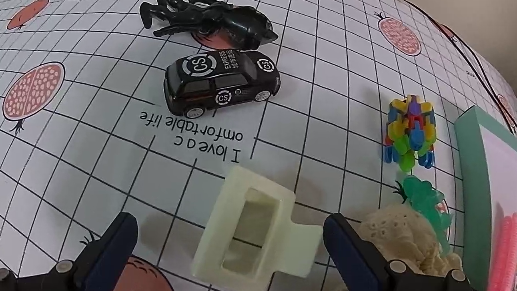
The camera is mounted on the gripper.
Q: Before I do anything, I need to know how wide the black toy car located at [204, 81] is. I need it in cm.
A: The span of the black toy car located at [204, 81] from edge to edge is 3.4 cm.
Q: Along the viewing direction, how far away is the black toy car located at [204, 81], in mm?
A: From the viewpoint of this photo, the black toy car located at [204, 81] is 131 mm away.
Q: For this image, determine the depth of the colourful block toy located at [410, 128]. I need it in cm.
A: From the lens, the colourful block toy located at [410, 128] is about 12.0 cm away.
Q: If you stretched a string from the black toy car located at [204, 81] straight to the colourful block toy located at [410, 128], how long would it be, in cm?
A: A straight line from the black toy car located at [204, 81] to the colourful block toy located at [410, 128] would be 12.7 cm long.
